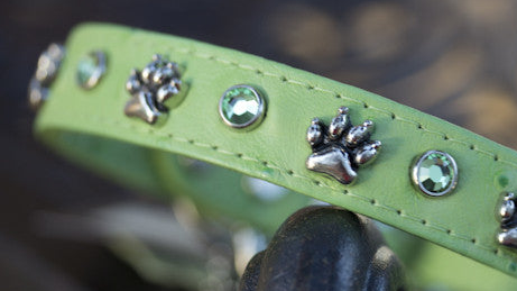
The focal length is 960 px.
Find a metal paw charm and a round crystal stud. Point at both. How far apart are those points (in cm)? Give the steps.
Metal paw charm: at (340, 146), depth ≈ 14.8 cm
Round crystal stud: at (241, 107), depth ≈ 15.4 cm
Gap across the image ≈ 1.7 cm
Depth gap = 15.4 - 14.8 = 0.6 cm
Straight-line distance = √(gap across the image² + depth gap²) = √(1.7² + 0.6²) = 1.8 cm
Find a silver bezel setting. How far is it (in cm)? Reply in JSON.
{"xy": [423, 187], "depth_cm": 15.0}
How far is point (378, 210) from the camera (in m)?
0.15
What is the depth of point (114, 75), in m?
0.17
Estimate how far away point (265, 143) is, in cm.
15.2
